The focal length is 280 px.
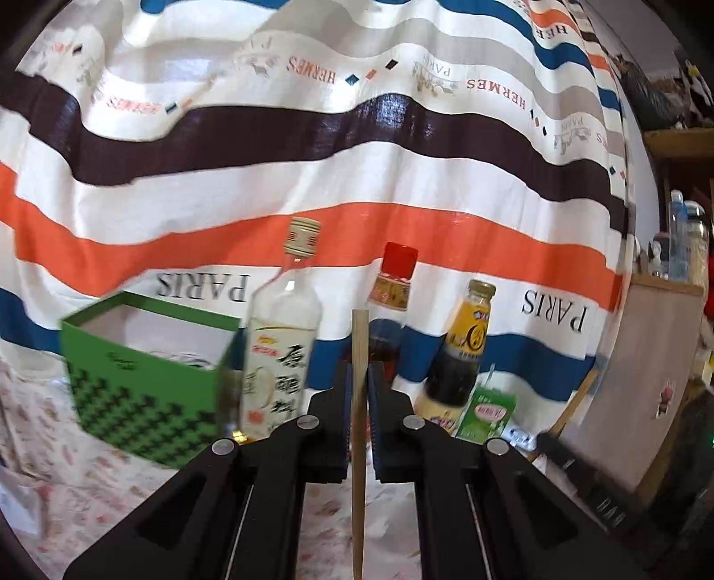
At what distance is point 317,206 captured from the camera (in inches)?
11.19

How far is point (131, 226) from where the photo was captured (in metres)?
0.195

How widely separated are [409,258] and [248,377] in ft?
0.645

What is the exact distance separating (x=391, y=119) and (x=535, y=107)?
9.31 inches

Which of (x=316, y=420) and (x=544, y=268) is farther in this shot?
(x=544, y=268)

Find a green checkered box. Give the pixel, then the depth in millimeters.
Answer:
[147, 388], 166 millimeters

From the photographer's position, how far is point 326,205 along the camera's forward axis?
27.6 centimetres

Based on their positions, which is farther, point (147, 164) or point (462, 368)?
point (462, 368)

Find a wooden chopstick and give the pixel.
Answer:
(359, 339)

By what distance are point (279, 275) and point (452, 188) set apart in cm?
20.8

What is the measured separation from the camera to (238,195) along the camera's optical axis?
248mm

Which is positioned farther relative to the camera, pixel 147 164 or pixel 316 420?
pixel 147 164

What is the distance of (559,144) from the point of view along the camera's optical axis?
286mm

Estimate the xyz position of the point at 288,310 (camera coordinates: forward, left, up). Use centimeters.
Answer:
(24.0, 6.0, -1.1)

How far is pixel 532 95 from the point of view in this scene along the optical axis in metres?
0.244

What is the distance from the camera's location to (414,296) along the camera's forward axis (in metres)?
0.308

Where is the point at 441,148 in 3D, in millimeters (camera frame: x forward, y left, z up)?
(275, -100, 174)

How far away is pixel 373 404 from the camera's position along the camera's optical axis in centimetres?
9.2

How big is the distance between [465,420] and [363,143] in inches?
14.73
